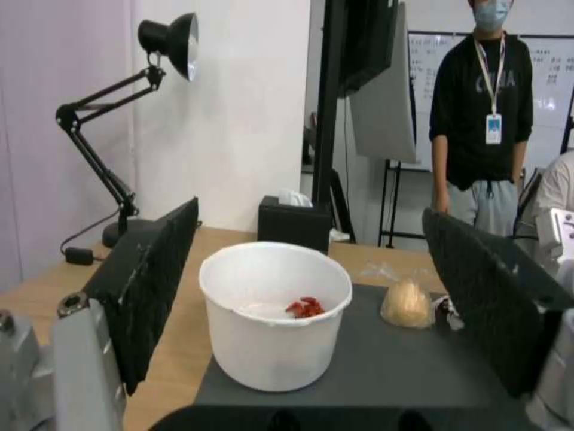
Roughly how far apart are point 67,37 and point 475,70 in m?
1.804

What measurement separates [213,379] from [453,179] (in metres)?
1.688

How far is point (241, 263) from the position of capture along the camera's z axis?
0.533 metres

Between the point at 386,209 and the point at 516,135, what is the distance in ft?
4.330

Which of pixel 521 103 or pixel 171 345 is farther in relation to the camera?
pixel 521 103

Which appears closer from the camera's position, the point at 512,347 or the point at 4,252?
the point at 512,347

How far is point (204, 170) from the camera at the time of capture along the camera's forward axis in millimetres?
931

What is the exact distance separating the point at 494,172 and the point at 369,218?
1398 mm

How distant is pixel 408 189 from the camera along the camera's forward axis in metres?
2.805

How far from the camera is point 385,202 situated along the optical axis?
2.843 m

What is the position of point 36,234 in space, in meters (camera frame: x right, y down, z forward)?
(-0.857, 0.055, 0.978)

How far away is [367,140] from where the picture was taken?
2.012 metres

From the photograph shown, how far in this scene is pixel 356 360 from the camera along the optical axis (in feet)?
1.480

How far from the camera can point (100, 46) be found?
2.860ft

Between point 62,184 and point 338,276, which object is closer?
point 338,276

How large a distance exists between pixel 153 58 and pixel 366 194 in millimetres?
2431

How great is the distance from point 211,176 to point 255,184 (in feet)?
0.469

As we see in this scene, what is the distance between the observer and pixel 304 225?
31.51 inches

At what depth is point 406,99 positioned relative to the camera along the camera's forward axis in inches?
66.44

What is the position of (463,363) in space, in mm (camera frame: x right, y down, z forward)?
(280, 178, 455)

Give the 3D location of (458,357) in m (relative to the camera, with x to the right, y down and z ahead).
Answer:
(0.279, 0.175, 0.468)

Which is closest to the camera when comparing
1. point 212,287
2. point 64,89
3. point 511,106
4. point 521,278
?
point 521,278

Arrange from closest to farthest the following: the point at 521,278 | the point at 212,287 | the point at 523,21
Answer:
the point at 521,278, the point at 212,287, the point at 523,21
